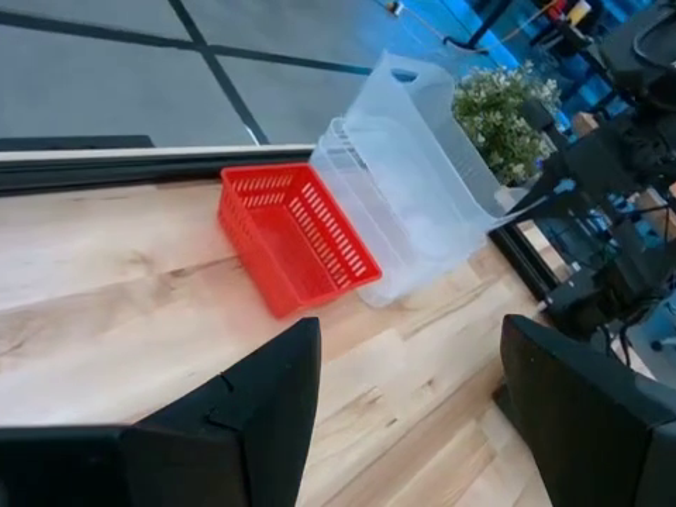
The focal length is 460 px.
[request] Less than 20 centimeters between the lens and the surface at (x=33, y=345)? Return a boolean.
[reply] False
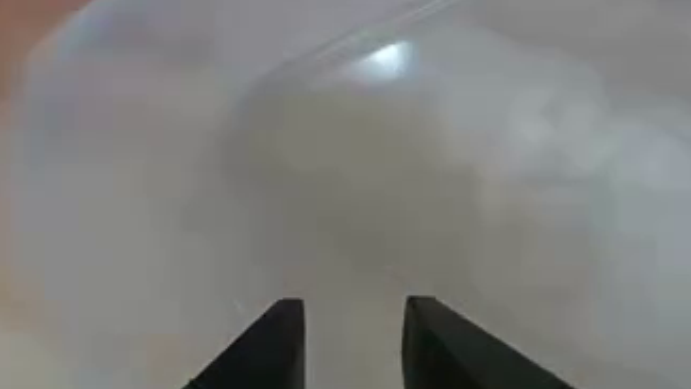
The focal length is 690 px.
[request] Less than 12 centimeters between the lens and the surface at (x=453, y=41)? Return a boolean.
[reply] False
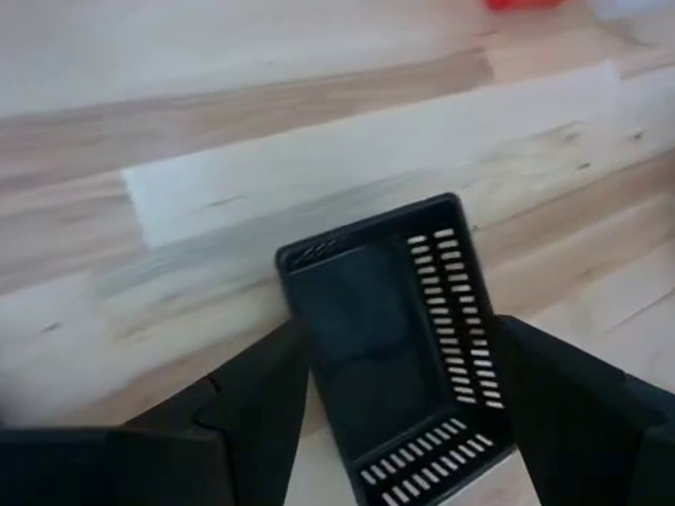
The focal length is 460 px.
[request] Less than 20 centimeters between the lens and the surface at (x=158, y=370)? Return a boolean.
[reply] False
